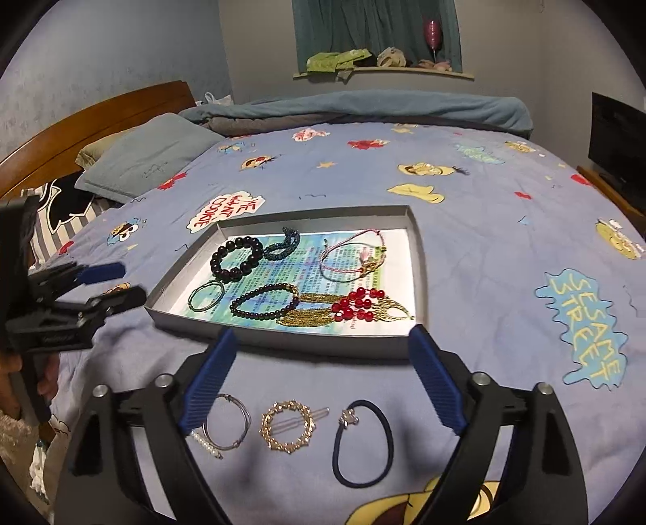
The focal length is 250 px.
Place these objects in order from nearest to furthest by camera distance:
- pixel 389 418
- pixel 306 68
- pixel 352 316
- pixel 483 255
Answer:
pixel 389 418, pixel 352 316, pixel 483 255, pixel 306 68

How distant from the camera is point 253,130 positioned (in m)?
1.067

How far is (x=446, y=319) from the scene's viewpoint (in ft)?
0.643

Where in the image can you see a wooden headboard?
(101, 109)

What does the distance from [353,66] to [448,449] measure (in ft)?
7.651

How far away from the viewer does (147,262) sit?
14.54 inches

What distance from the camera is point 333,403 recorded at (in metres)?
0.159

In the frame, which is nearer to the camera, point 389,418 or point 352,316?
point 389,418

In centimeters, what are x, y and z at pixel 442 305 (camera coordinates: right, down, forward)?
(11.3, 3.8, 20.8)

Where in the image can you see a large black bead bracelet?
(236,259)

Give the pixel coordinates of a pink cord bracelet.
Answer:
(351, 259)

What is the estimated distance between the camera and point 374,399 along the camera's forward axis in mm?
155

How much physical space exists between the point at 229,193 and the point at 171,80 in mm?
1588

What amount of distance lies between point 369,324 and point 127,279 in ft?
1.336

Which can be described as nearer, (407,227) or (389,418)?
(389,418)

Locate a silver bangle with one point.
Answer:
(228, 428)

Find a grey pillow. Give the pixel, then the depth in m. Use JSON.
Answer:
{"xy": [149, 158], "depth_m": 0.759}

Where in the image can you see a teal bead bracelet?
(283, 246)

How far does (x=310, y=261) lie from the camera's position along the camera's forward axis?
295mm

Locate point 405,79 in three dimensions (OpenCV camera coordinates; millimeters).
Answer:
(740, -1591, 1600)

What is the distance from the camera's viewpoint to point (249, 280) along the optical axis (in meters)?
0.290

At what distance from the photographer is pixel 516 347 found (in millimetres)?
155

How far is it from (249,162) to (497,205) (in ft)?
2.225
